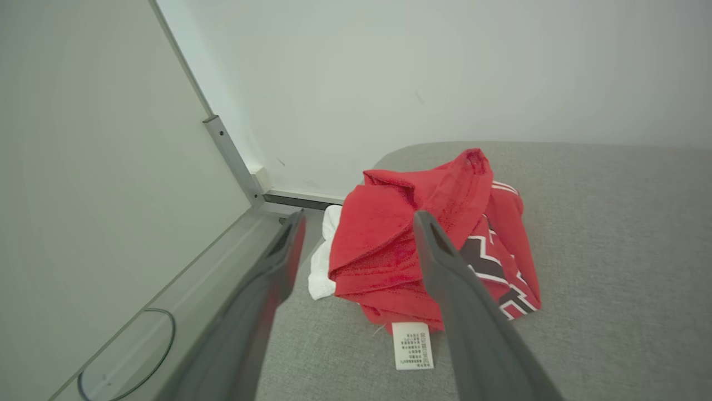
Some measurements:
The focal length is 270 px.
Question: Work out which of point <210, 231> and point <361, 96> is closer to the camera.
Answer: It looks like point <361, 96> is nearer.

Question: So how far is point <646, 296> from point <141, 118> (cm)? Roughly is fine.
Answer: Looks like 85 cm.

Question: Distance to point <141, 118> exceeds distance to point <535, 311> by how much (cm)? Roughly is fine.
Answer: It's 40 cm deeper.

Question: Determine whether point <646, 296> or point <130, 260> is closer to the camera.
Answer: Point <646, 296> is nearer.

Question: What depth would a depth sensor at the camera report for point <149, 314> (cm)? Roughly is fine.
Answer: I'd say 70 cm.

